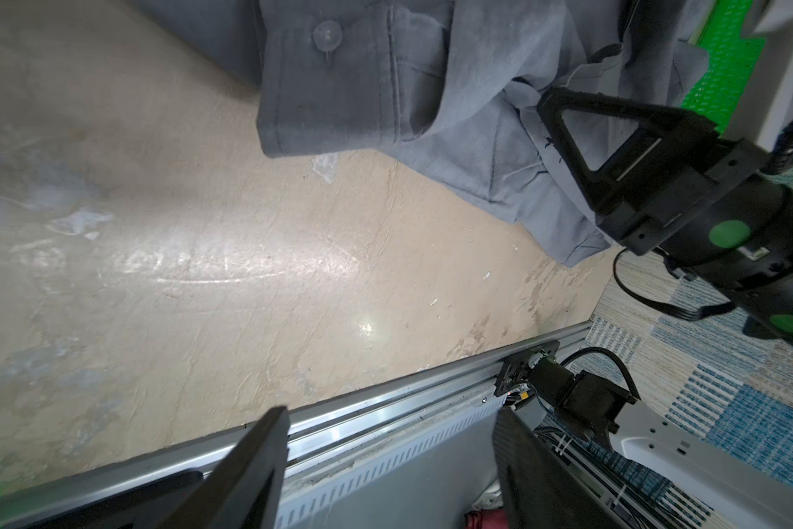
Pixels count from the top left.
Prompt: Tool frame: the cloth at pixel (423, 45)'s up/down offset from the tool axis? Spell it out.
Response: Up: eleven centimetres.

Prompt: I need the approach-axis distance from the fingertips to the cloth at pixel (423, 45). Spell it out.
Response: Nine centimetres.

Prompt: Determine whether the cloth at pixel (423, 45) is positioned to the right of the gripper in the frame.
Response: Yes.

